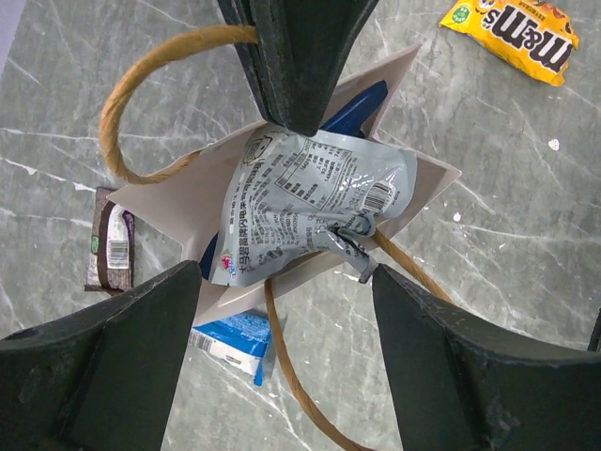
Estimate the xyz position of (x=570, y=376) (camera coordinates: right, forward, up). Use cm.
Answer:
(3.5, 4.7, -1.9)

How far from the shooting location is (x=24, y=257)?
1.420ft

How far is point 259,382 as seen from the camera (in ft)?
1.155

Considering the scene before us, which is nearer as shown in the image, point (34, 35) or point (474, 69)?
point (474, 69)

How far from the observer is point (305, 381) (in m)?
0.356

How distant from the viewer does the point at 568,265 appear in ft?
1.049

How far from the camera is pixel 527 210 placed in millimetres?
329

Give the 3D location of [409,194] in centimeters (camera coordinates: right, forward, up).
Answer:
(4.8, 15.9, 1.4)

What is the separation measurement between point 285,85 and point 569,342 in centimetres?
35.3

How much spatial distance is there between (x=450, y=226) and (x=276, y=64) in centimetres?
29.6

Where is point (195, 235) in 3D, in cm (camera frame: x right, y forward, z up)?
(-5.4, 19.1, -0.4)

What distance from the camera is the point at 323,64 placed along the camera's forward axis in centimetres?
9.4

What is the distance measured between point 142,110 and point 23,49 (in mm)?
195

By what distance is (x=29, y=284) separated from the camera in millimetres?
428

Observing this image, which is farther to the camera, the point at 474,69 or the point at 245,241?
the point at 474,69

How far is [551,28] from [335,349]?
0.346 m

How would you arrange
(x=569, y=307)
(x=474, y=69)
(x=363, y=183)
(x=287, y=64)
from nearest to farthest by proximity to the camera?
1. (x=287, y=64)
2. (x=363, y=183)
3. (x=569, y=307)
4. (x=474, y=69)

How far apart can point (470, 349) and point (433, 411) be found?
26 mm

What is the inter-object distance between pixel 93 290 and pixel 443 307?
0.406 m

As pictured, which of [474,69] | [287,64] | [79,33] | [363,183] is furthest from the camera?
[79,33]

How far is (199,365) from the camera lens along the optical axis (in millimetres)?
379

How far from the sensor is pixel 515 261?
328mm

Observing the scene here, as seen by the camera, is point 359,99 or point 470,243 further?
point 470,243
